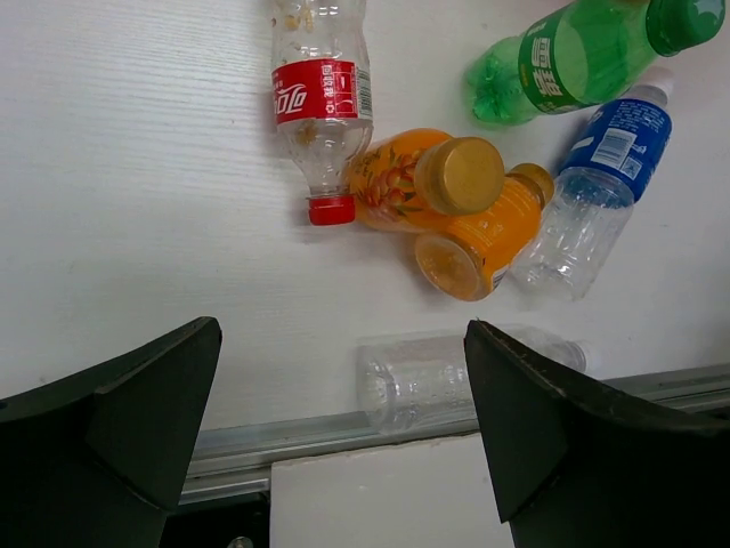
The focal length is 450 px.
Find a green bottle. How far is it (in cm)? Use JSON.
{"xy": [582, 56], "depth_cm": 25.0}
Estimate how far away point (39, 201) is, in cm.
25.7
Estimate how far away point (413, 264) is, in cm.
34.9
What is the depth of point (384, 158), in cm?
25.7
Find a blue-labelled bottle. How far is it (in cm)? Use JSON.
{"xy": [609, 166], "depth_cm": 34.2}
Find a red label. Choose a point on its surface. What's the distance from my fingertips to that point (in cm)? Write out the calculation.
Where the fingertips would meet: at (340, 328), depth ~ 14.9 cm
Red label: at (317, 88), depth ~ 24.7 cm
Ahead = object depth - fingertip depth = 24.7 - 14.9 = 9.8 cm
Right of the fingertips ~ -1.6 cm
Down from the fingertips ~ -12.2 cm
Straight-line distance = sqrt(ahead**2 + right**2 + down**2) = sqrt(9.8**2 + (-1.6)**2 + (-12.2)**2) = 15.7 cm
